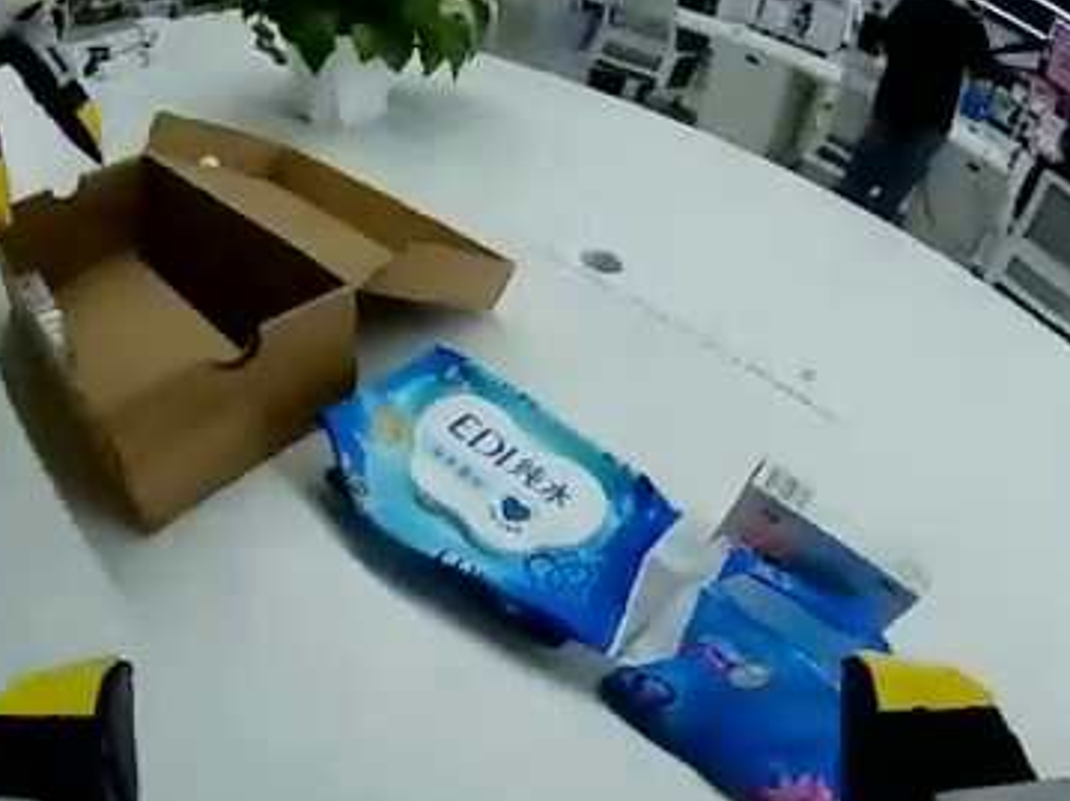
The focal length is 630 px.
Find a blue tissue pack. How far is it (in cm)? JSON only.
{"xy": [460, 466], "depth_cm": 31.7}
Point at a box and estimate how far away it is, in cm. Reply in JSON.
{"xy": [207, 263], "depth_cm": 43.2}
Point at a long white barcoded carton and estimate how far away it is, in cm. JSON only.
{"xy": [776, 516], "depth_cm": 29.4}
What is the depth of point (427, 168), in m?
0.684
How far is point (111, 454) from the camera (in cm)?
26.3
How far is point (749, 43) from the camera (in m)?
2.511
